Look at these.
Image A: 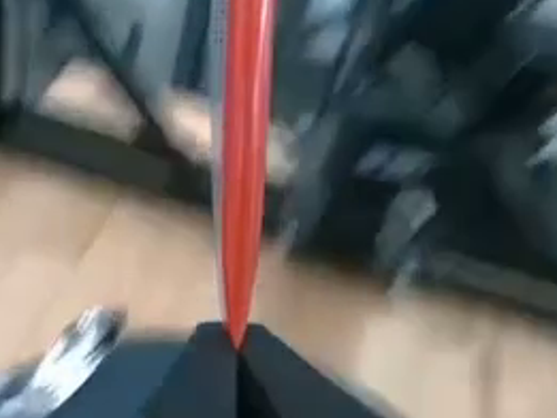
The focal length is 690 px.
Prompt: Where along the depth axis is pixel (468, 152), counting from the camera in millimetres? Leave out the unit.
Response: 382

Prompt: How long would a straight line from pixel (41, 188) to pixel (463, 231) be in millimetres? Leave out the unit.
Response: 426

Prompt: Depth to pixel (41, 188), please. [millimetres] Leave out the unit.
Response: 657

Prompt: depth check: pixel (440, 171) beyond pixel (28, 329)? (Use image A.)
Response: no

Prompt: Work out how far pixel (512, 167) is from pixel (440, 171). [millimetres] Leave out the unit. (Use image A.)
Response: 35

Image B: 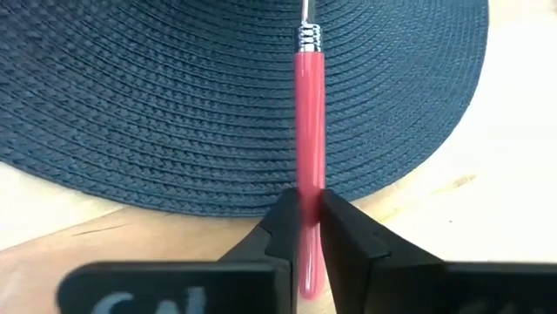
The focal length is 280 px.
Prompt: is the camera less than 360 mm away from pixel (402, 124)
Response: yes

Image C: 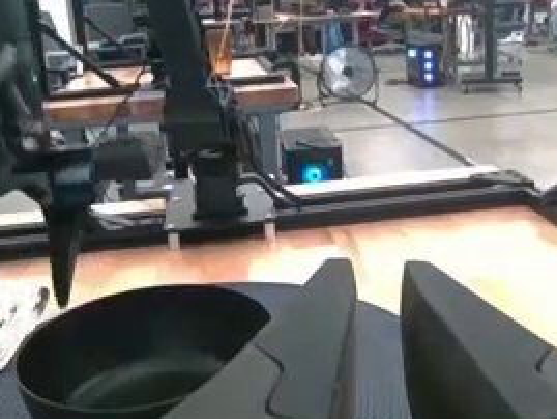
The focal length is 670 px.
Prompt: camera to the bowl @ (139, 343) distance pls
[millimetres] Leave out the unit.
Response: 538

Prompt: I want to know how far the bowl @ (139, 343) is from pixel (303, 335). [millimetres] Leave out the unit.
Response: 483

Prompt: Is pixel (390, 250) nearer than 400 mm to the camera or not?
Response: no

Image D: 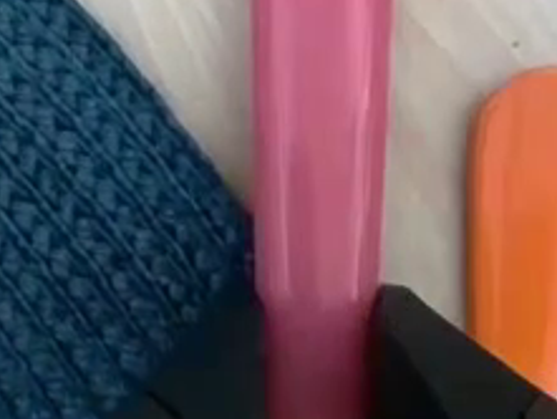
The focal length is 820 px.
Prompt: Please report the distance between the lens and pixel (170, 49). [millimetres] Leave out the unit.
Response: 111

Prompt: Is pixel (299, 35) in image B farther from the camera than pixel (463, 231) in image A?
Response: no

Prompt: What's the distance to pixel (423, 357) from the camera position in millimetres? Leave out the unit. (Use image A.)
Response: 619

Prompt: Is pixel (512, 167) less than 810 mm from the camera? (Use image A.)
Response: yes

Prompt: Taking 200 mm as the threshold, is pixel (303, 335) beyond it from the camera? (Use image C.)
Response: no

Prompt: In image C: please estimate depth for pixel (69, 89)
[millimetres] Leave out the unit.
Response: 2307

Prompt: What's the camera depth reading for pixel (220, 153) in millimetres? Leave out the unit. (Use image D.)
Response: 112

